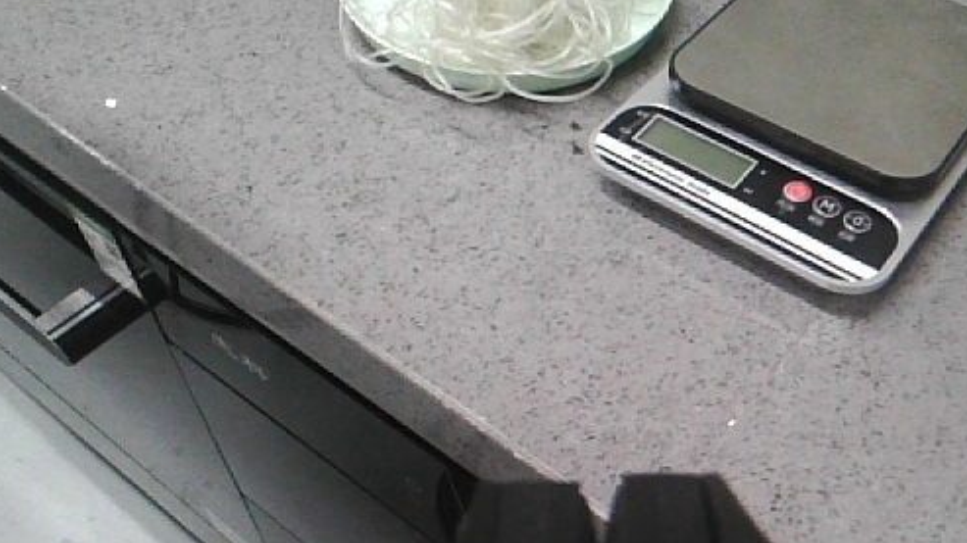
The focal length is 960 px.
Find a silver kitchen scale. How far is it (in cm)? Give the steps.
Location: (822, 114)
Opposite edges: (689, 38), (958, 179)
Apparent size = √((958 − 689)² + (179 − 38)²) = 304 px
Actual size ≈ 14.1 cm
Depth = focal length × actual size / apparent size = 960 × 14.1 / 304 = 44.5 cm
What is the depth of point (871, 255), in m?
0.402
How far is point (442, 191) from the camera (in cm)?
44.7
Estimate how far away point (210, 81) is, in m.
0.493
